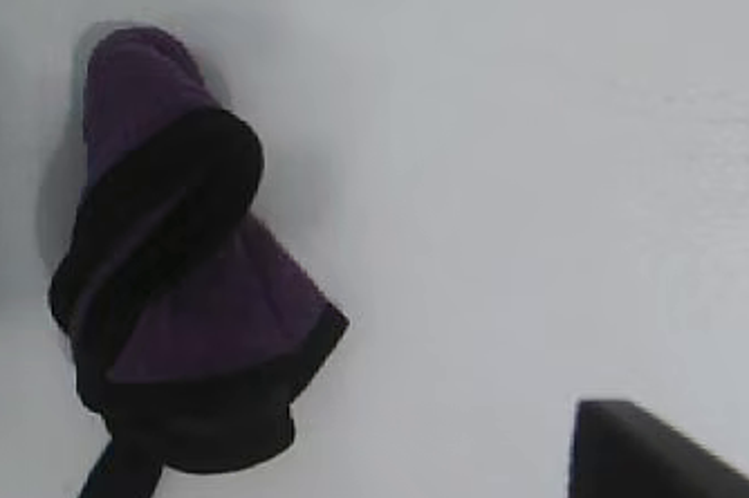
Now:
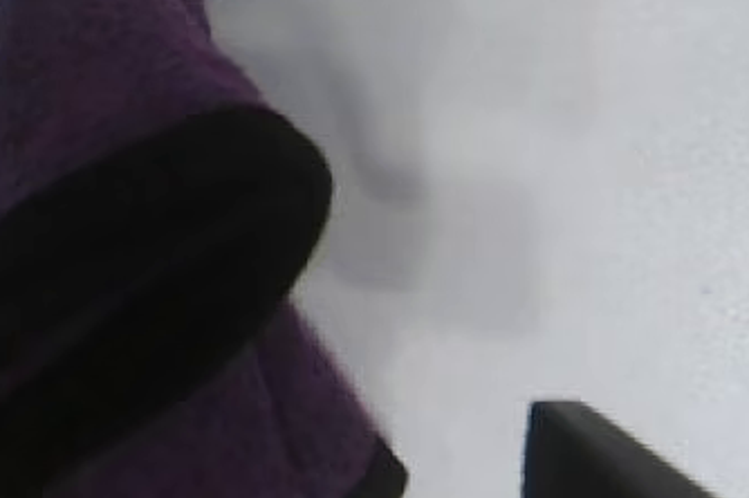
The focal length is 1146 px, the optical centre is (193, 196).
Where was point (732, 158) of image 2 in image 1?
[527, 116]
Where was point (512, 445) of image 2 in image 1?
[424, 309]
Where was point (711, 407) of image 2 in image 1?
[542, 270]
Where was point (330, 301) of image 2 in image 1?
[303, 234]
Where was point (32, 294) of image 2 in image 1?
[113, 220]
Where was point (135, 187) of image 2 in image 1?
[157, 155]
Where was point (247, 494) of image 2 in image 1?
[248, 330]
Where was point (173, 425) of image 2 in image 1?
[197, 287]
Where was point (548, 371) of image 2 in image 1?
[439, 260]
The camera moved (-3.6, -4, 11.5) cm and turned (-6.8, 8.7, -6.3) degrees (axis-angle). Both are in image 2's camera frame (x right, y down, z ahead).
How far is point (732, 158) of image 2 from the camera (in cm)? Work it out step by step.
In image 1: (527, 116)
Lens distortion: small
With the camera's turn undone = (527, 116) rotated by (6.8, -8.7, 6.3) degrees = (362, 10)
Parallax in x = 362 - 732 = -370 px
Pixels from centre = 362 - 193 = 169 px
Depth = (focal length * move right - pixels from centre * move ahead) / parallax = (1146 * (-3.6) - 169 * 11.5) / (-370) = (-4125.6 - 1943.5) / (-370) = -6069.1 / (-370) = 16.4 cm
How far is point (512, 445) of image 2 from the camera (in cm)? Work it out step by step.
In image 1: (424, 309)
Lens distortion: small
With the camera's turn undone = (424, 309) rotated by (6.8, -8.7, 6.3) degrees = (240, 186)
Parallax in x = 240 - 512 = -272 px
Pixels from centre = 240 - 193 = 47 px
Depth = (focal length * move right - pixels from centre * move ahead) / parallax = (1146 * (-3.6) - 47 * 11.5) / (-272) = (-4125.6 - 540.5) / (-272) = -4666.1 / (-272) = 17.2 cm
